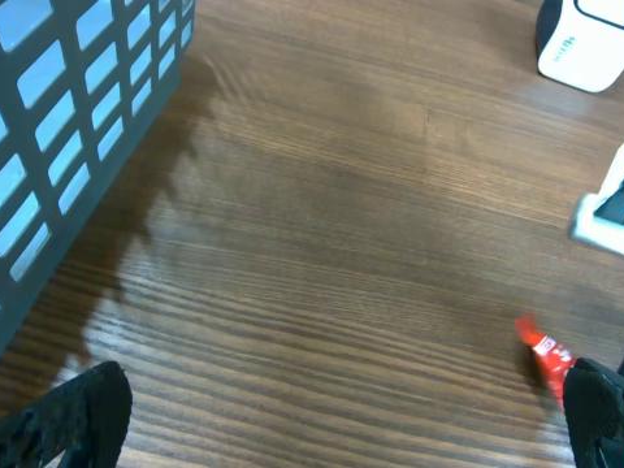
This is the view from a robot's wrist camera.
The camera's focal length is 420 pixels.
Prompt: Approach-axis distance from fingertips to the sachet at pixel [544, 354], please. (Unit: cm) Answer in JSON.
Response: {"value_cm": 12.9}

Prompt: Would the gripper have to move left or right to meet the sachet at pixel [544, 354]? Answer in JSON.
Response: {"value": "right"}

